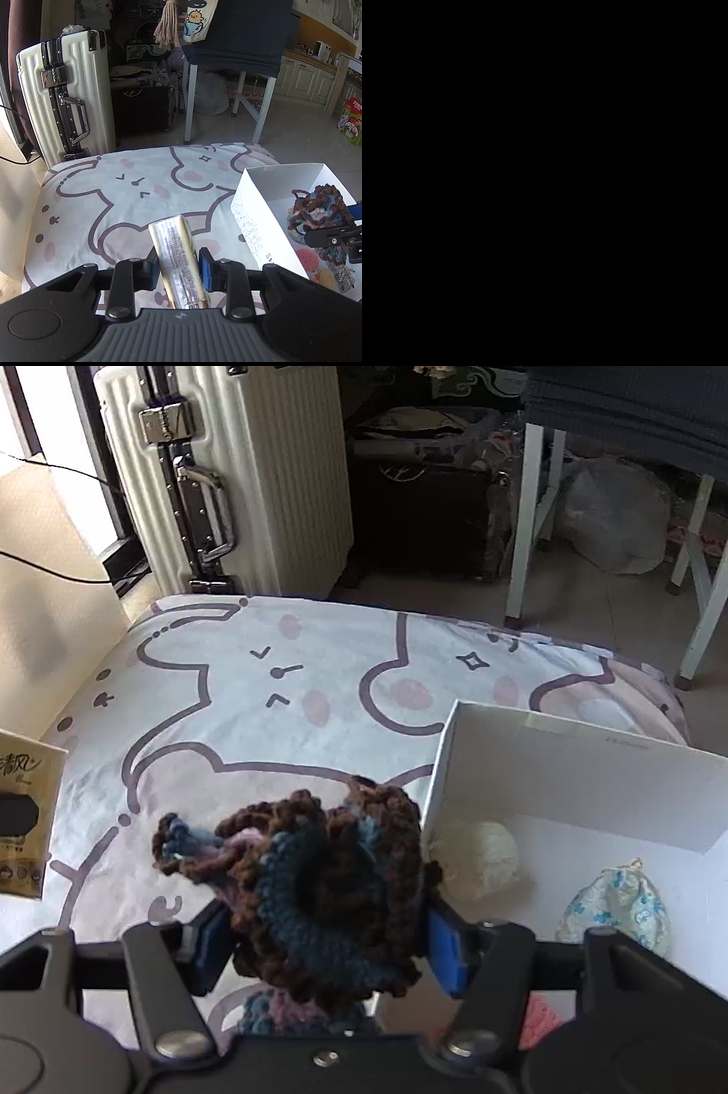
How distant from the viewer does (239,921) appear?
99mm

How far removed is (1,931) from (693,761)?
597 millimetres

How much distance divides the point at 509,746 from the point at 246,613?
0.404 meters

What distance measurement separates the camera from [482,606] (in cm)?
90.8

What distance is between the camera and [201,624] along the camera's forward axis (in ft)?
2.018

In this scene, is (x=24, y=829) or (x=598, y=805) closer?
(x=24, y=829)

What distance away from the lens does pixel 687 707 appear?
726mm

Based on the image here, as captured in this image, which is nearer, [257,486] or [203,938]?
[203,938]

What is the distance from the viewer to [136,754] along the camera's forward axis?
474 mm

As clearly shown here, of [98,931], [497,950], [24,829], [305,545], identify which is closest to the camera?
[497,950]

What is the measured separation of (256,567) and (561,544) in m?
0.810

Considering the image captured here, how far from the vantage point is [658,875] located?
1.168 feet

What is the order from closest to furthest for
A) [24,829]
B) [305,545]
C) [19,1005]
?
1. [19,1005]
2. [24,829]
3. [305,545]

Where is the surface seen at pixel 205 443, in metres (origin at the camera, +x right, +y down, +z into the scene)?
(-0.188, -0.362, 0.520)

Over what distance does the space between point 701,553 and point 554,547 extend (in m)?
0.377

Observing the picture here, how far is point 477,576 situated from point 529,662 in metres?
0.475

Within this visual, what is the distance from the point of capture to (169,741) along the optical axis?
1.582 feet

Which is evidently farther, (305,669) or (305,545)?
(305,545)

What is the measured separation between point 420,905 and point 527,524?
0.748 m

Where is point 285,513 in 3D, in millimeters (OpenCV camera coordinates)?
(-103, -300, 631)

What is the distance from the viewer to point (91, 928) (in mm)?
343

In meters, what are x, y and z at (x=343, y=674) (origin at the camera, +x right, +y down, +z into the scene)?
(-0.022, -0.059, 0.533)

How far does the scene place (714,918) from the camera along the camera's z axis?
1.032ft
